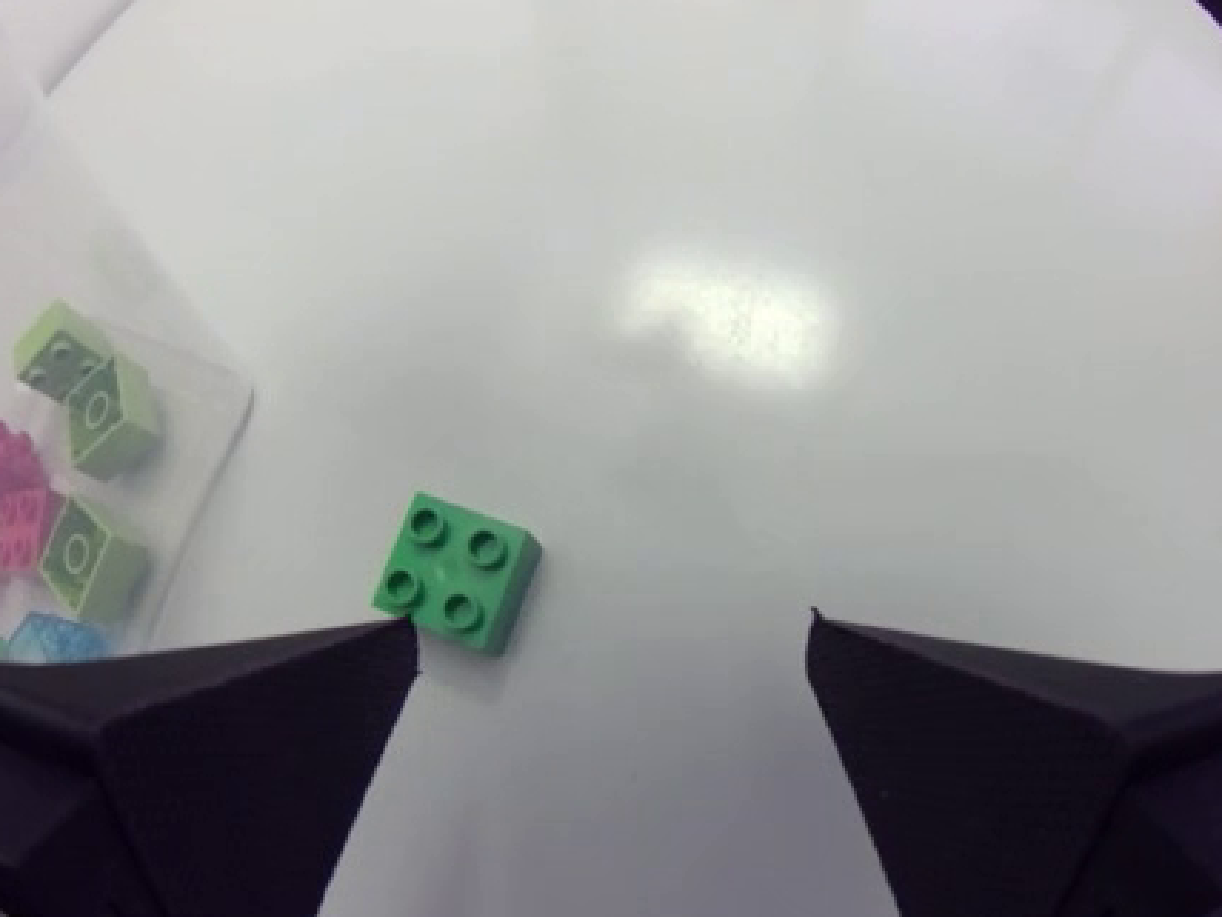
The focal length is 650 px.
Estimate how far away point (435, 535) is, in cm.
15.1
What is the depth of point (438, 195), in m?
0.213
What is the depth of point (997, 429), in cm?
17.0
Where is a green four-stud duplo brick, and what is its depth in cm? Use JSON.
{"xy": [461, 572], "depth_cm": 15.1}
